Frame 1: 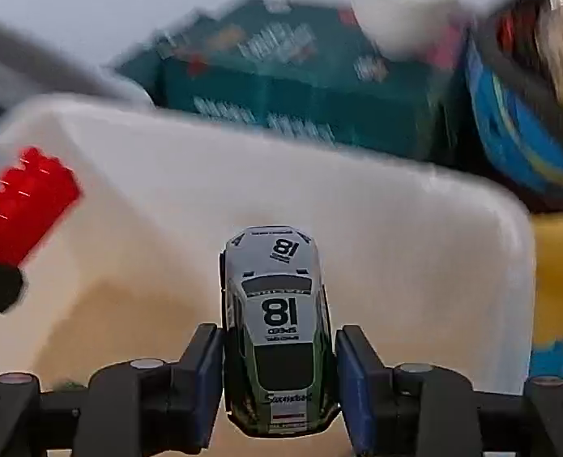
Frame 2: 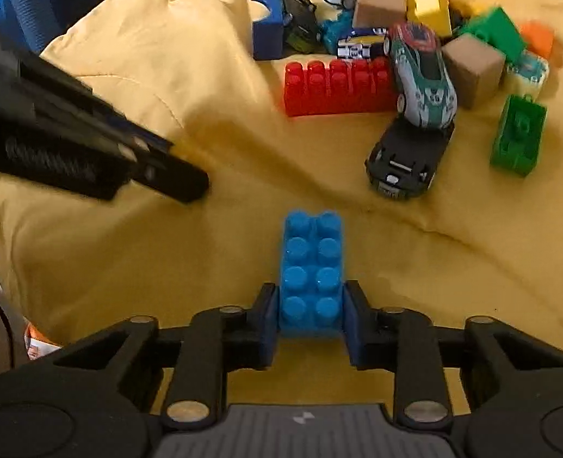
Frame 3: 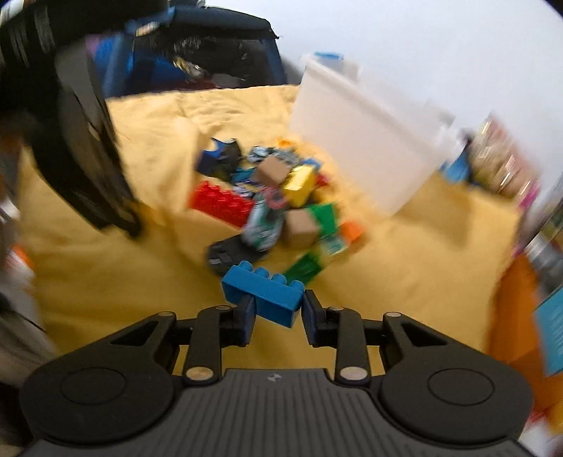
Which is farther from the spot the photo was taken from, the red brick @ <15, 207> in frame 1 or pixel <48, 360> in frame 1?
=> Pixel <48, 360> in frame 1
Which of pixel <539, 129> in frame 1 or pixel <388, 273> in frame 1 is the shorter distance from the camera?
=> Pixel <388, 273> in frame 1
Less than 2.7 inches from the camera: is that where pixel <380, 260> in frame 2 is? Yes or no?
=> No
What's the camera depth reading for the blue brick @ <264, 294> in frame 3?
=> 5.4 inches
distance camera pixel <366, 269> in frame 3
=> 10.6 inches
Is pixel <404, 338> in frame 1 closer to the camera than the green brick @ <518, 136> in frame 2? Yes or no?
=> No
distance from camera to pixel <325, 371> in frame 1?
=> 5.3 inches
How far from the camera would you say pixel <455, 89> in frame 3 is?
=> 22.1 inches
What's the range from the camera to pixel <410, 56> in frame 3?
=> 24.2 inches
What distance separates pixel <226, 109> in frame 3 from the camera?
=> 15.6 inches
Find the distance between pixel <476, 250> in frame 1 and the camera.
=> 10.3 inches
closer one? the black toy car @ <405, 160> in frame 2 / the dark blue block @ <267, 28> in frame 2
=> The black toy car
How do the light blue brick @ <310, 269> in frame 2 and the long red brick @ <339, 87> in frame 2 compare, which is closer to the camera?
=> The light blue brick
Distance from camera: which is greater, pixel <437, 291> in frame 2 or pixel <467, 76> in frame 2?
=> Pixel <467, 76> in frame 2
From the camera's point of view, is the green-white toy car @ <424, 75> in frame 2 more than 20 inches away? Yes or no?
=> No
